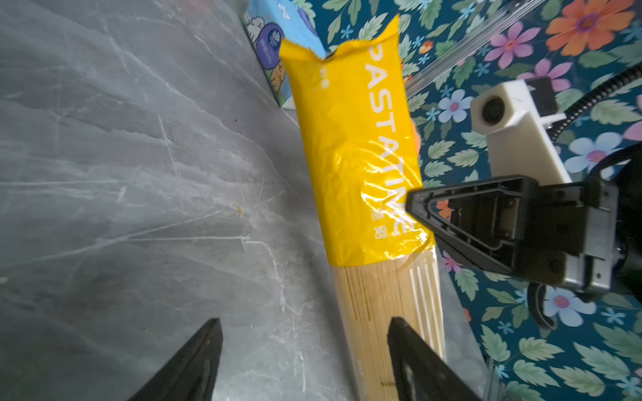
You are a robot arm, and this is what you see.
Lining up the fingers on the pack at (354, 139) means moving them 35 mm right and 54 mm up.
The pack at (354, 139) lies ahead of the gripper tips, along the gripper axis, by 100 mm.
